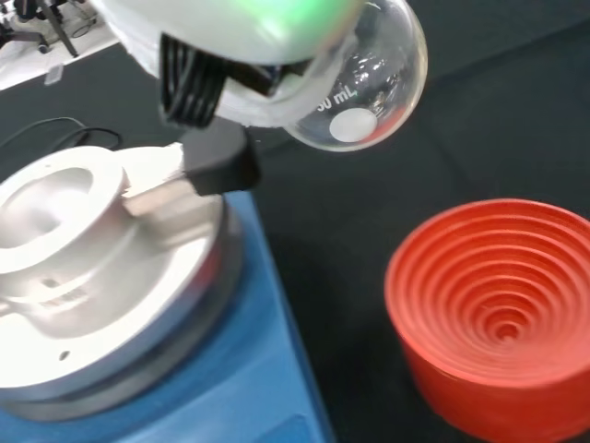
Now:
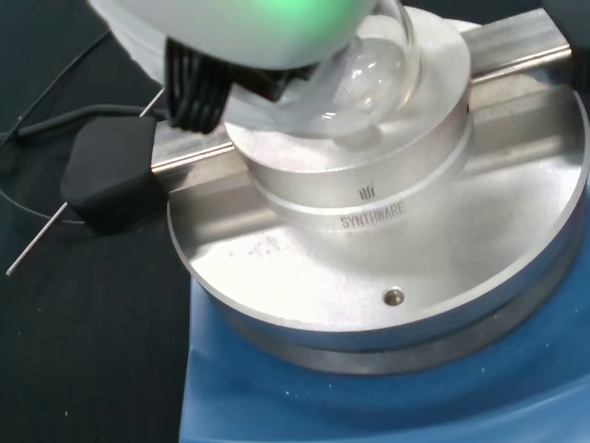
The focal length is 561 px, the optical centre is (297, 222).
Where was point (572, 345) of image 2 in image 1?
[213, 374]
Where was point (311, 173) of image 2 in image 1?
[4, 273]
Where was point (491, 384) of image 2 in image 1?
[154, 411]
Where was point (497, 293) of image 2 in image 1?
[135, 342]
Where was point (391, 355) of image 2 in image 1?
[82, 400]
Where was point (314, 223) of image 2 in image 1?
[28, 309]
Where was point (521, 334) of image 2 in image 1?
[187, 372]
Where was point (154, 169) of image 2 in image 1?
out of view
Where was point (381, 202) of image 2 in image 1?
[65, 288]
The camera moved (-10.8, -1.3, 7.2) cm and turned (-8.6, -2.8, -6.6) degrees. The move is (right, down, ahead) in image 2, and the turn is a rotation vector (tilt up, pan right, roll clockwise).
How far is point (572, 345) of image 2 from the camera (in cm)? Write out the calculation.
Match in image 1: (213, 374)
Lens distortion: small
Corrected for the turn = (213, 374) rotated by (8.6, 2.8, 6.6) degrees = (231, 277)
Parallax in x = 231 - 572 = -341 px
Pixels from centre = 231 - 297 = -66 px
Depth = (focal length * move right - pixels from centre * move ahead) / parallax = (561 * (-10.8) - (-66) * 7.2) / (-341) = (-6058.8 - (-475.2)) / (-341) = -5583.6 / (-341) = 16.4 cm
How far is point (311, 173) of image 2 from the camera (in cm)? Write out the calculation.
Match in image 1: (4, 273)
Lens distortion: small
Corrected for the turn = (4, 273) rotated by (8.6, 2.8, 6.6) degrees = (38, 157)
Parallax in x = 38 - 311 = -273 px
Pixels from centre = 38 - 297 = -259 px
Depth = (focal length * move right - pixels from centre * move ahead) / parallax = (561 * (-10.8) - (-259) * 7.2) / (-273) = (-6058.8 - (-1864.8)) / (-273) = -4194 / (-273) = 15.4 cm
